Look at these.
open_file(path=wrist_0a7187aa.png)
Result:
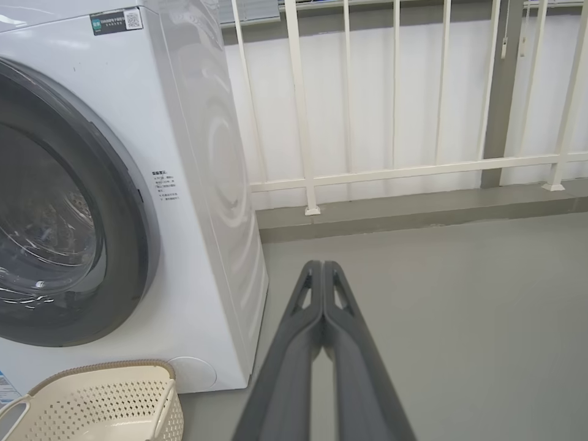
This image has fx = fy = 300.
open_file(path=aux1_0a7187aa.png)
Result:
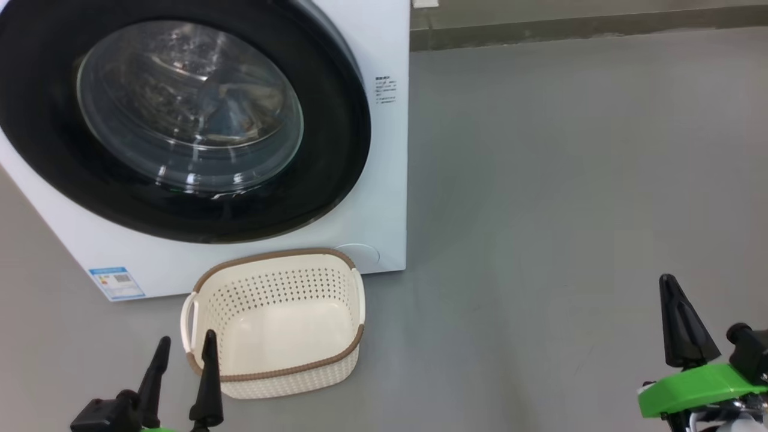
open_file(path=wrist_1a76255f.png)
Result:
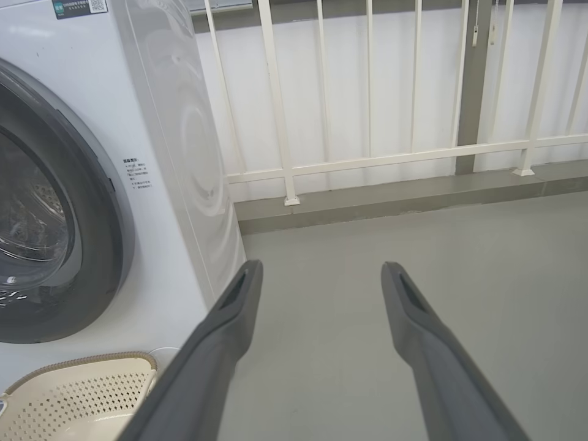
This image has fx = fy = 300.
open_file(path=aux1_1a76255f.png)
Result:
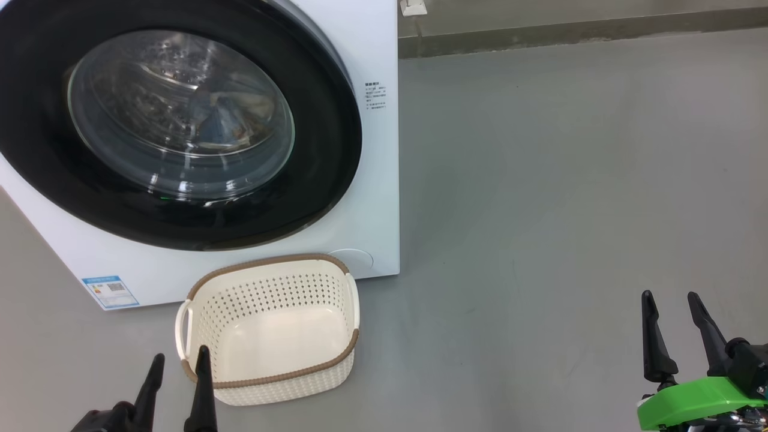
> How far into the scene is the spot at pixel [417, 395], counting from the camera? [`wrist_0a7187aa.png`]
The camera is 54.7 cm from the spot at pixel [417, 395].
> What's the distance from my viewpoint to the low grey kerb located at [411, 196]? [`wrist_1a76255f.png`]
Close to 121.4 cm.
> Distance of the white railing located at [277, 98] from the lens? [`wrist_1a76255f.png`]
Close to 107.2 cm.
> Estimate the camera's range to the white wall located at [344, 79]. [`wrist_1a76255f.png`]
It's 114.0 cm away.
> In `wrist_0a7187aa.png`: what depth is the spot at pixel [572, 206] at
Close to 110.4 cm.
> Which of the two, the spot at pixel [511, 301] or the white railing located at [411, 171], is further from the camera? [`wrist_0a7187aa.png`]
Looks like the white railing located at [411, 171].
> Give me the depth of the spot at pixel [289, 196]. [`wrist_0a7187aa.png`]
I'd say 132.7 cm.
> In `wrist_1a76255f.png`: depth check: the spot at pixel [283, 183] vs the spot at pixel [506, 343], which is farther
That would be the spot at pixel [283, 183].
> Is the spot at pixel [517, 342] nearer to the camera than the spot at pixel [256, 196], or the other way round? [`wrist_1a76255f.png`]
That's the spot at pixel [517, 342].
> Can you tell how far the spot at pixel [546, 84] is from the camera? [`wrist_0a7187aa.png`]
It's roughly 109.8 cm from the lens.
